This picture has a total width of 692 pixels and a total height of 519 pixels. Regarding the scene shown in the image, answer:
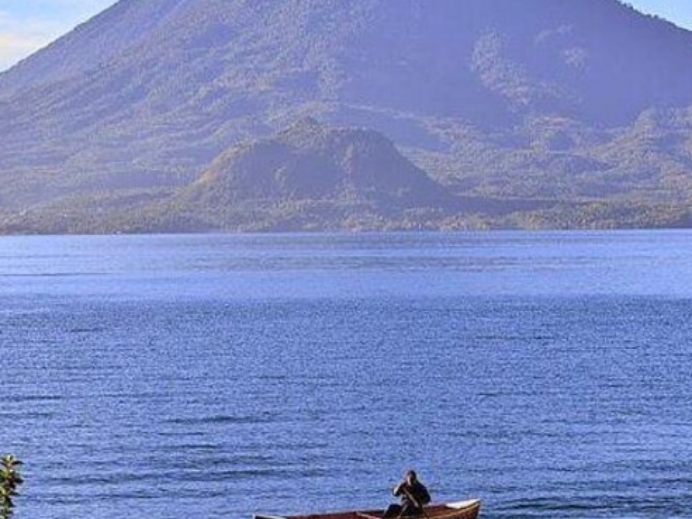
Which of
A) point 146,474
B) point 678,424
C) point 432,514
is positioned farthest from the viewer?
point 678,424

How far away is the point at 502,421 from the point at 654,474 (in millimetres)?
15239

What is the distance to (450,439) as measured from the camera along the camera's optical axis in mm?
68059

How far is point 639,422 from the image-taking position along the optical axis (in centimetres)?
7231

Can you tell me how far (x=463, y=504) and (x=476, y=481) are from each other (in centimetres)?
780

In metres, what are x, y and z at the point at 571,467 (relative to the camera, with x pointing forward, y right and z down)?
(60.08, 8.29, 7.65)

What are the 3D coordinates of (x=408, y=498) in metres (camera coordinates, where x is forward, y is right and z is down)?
(49.98, 1.92, 7.33)

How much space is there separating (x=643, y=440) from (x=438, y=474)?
11.2 m

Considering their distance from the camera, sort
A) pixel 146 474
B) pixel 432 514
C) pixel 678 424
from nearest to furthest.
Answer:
pixel 432 514 → pixel 146 474 → pixel 678 424

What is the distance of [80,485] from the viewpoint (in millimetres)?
56470

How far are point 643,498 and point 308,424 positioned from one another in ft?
69.5

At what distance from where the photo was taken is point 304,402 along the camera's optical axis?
262ft

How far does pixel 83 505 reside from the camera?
174ft

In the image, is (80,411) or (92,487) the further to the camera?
(80,411)

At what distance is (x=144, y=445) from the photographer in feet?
216

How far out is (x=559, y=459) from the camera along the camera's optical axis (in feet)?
203

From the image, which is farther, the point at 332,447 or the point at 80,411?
the point at 80,411

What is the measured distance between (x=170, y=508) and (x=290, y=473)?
314 inches

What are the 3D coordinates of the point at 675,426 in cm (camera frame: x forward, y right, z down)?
(7085, 1426, 724)

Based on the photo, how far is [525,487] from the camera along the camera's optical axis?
56.6 metres

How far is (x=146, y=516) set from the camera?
51.1 metres

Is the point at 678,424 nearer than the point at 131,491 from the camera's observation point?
No

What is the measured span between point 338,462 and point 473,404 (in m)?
18.7
